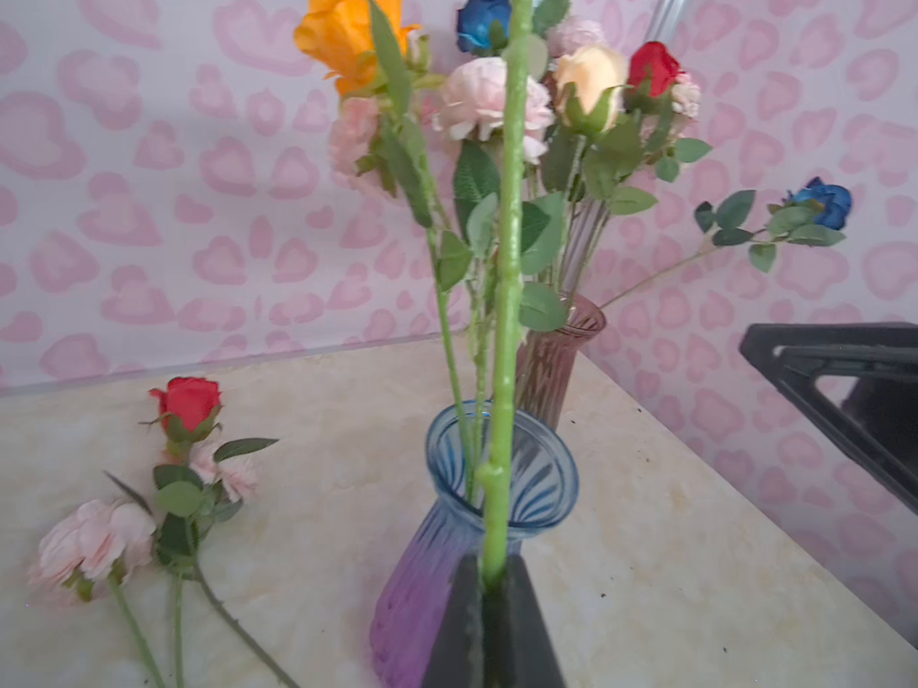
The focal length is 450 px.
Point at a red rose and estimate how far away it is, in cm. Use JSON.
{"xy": [192, 396], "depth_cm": 41.7}
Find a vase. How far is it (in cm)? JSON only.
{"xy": [405, 618], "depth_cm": 32.7}
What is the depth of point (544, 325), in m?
0.295
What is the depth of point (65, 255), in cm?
46.4
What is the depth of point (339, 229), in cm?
62.5
